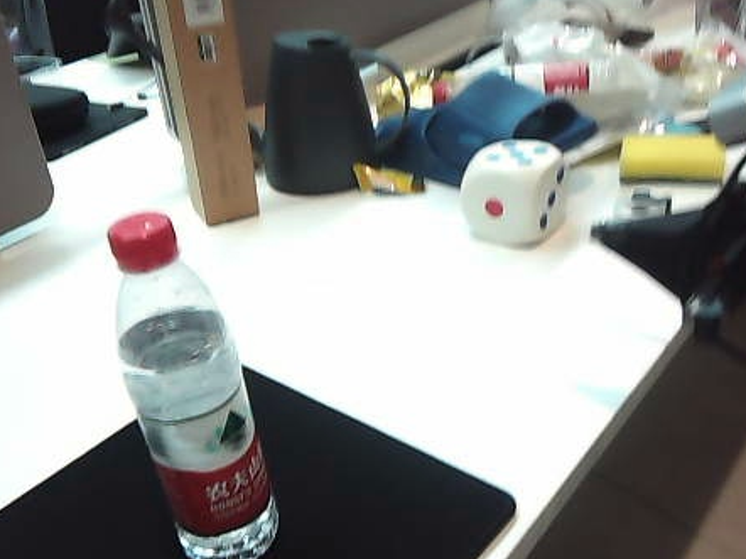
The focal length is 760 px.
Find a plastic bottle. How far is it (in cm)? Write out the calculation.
Location: (193, 417)
Edge pixels: (135, 408), (242, 373)
Span in pixels = sqrt((242 - 135)^2 + (408 - 373)^2) = 113 px
Physical span: about 5.9 cm
Depth = focal length * physical span / span in pixels = 760 * 5.9 / 113 = 39.7 cm
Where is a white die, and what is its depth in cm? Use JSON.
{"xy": [515, 188], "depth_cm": 72.5}
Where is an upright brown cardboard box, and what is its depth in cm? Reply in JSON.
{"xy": [200, 78], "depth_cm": 81.2}
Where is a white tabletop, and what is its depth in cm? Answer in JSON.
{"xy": [416, 316], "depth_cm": 68.3}
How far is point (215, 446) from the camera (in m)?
0.41
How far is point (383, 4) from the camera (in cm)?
125.7
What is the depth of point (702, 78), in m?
0.99
